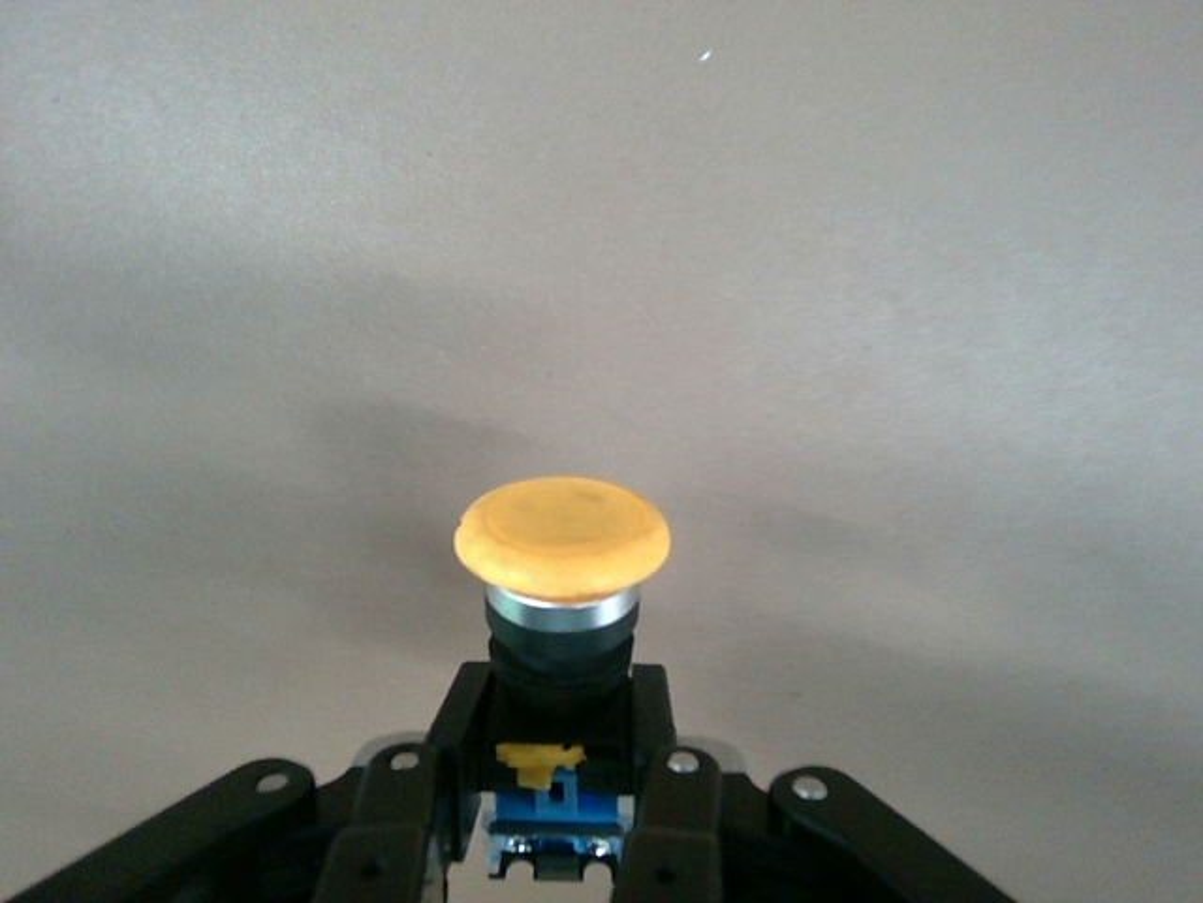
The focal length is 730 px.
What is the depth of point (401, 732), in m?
0.255
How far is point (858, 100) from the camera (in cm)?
21.6
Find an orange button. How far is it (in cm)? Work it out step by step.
Location: (566, 540)
Edge pixels: (455, 539), (670, 539)
Apparent size = 670 - 455 = 215 px
Actual size: about 3.8 cm
Distance = focal length * actual size / apparent size = 730 * 3.8 / 215 = 12.9 cm
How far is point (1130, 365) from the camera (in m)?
0.227
